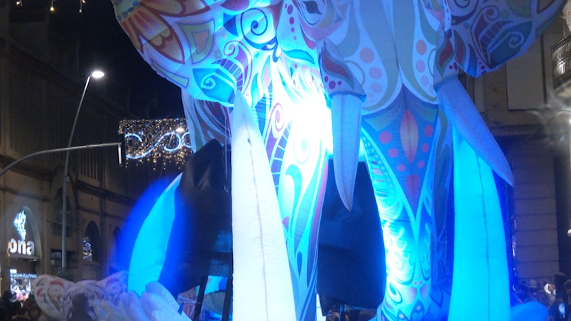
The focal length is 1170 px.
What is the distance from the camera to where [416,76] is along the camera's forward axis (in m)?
8.93

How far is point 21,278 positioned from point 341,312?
125 ft

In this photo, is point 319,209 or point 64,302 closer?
point 319,209

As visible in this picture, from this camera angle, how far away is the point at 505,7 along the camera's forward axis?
9.83 metres

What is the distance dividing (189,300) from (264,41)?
5.16 m

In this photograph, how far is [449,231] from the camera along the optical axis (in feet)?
32.7

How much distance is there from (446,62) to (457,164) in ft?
2.72

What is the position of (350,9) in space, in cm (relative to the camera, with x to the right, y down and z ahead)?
(50, -115, 900)

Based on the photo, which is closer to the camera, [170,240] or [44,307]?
[170,240]

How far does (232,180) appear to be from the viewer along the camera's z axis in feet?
30.6

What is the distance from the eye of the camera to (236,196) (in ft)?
30.1

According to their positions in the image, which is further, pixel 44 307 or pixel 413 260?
pixel 44 307

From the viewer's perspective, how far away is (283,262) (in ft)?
29.4

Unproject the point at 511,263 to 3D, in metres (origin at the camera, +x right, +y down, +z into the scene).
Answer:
(1.96, 0.90, 10.24)

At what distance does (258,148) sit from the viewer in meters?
9.29

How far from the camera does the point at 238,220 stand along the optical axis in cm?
909

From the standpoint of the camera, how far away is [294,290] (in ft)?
30.5

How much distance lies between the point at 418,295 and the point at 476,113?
153cm

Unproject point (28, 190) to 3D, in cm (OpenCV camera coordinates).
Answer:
(-1097, 129, 4999)

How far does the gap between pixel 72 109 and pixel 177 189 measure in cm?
4774

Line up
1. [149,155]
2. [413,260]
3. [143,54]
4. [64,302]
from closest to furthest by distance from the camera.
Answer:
1. [413,260]
2. [143,54]
3. [64,302]
4. [149,155]

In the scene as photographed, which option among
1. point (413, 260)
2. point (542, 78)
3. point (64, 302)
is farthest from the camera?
point (542, 78)

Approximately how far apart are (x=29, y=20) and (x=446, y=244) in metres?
47.2
